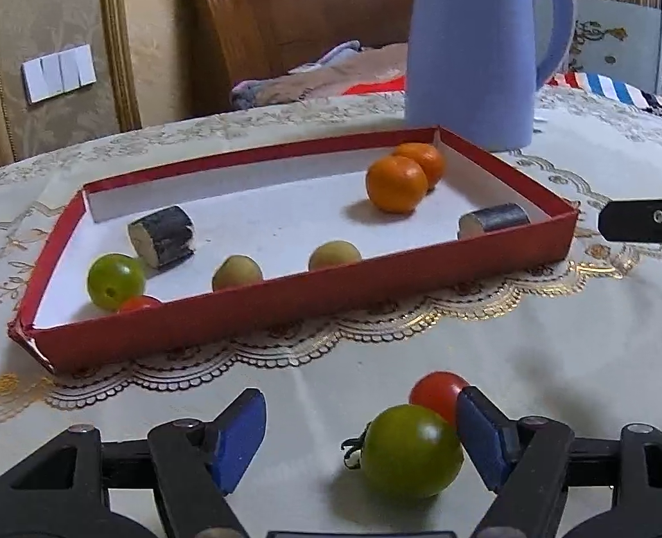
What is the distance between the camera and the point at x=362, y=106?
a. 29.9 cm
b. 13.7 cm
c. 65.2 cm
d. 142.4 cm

c. 65.2 cm

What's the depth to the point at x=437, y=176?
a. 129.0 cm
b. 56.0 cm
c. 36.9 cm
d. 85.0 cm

c. 36.9 cm

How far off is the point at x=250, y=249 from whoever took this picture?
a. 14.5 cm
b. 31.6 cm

b. 31.6 cm

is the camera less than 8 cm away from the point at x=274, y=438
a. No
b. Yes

a. No

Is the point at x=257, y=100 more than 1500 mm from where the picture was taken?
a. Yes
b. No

b. No

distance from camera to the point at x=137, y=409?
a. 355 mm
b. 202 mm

b. 202 mm

